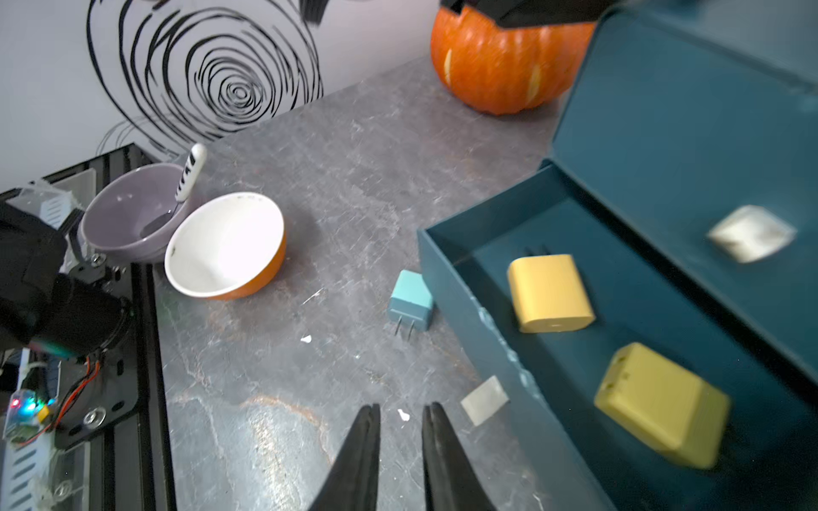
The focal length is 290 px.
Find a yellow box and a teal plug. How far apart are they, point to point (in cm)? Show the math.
Yellow box: pixel (657, 400), depth ≈ 15.0 cm
Teal plug: pixel (410, 302), depth ≈ 27.2 cm
Gap in the image plane ≈ 12.9 cm
Depth gap = 27.2 − 15.0 = 12.2 cm
Straight-line distance = √(gap in the image plane² + depth gap²) = √(12.9² + 12.2²) = 17.8 cm
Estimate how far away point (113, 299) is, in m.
0.294
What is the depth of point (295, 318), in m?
0.301
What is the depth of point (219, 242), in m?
0.323
